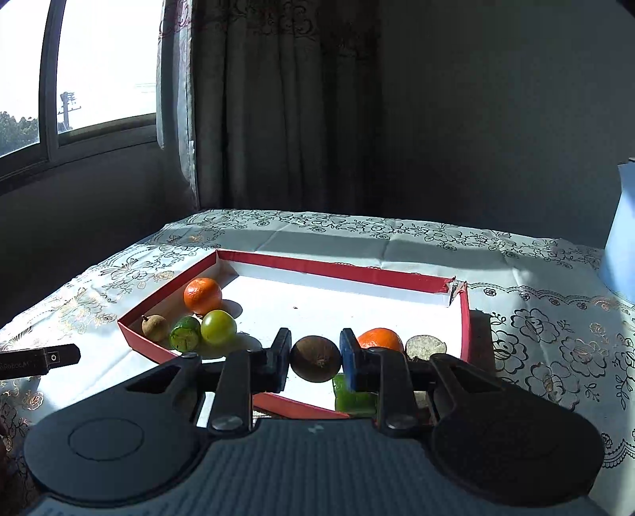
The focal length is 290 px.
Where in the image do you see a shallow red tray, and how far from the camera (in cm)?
[345,271], 34.8 cm

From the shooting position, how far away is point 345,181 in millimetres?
1169

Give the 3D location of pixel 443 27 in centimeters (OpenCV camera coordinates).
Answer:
(55.2, -101.0, 87.3)

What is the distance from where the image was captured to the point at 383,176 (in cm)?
128.6

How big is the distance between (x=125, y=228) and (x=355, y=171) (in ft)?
2.926

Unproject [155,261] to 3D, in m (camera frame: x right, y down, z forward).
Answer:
(-0.272, -0.004, 0.459)

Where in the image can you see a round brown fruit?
(315, 358)

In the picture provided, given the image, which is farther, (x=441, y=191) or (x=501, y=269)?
(x=441, y=191)

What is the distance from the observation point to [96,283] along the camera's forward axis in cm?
39.1

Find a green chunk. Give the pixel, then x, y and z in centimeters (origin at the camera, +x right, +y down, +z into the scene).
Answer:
(355, 399), at (2.8, 9.1, 18.5)

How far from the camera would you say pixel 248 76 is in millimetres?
685

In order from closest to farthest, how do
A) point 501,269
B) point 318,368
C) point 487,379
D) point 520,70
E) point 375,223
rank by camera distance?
point 487,379 → point 318,368 → point 501,269 → point 375,223 → point 520,70

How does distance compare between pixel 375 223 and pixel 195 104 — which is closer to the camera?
pixel 375 223

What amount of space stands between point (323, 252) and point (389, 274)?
0.157 m

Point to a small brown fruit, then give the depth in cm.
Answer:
(154, 327), 26.3 cm

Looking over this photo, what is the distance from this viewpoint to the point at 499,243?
48.1 cm

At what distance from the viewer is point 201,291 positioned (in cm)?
30.7

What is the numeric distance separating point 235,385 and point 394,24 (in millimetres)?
1471

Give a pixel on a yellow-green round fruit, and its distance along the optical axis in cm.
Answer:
(218, 327), 25.9 cm

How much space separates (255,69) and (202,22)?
0.730ft

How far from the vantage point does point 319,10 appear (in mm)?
792

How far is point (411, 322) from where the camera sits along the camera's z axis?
0.295 m

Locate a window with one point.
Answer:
[75,64]
